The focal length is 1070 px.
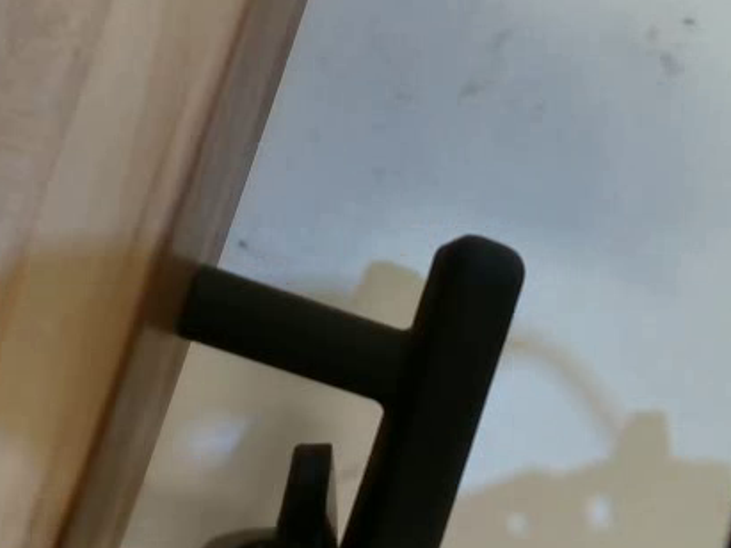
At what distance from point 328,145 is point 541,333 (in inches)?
2.68

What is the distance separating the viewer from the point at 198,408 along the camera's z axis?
24.9 cm

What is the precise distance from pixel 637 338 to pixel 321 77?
9.8cm

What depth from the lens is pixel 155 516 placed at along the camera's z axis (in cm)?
24.6

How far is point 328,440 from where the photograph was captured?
0.822ft

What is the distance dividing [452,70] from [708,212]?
0.07 meters

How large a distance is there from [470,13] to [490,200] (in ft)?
0.15

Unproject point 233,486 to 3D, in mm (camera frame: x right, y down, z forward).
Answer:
(-30, 49, 248)

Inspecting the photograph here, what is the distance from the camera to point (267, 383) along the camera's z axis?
0.821 ft

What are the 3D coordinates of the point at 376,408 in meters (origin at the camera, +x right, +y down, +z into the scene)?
(0.003, 0.032, 0.252)

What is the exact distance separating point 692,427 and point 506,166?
0.08m

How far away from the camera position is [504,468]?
25.4 centimetres

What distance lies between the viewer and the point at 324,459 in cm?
16.4

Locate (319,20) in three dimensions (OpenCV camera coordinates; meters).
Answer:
(-0.011, -0.061, 0.258)

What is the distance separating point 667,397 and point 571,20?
9.4 cm

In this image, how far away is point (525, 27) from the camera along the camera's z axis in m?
0.26

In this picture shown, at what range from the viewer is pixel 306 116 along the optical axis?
0.26 m

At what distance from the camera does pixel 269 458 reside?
0.818 ft
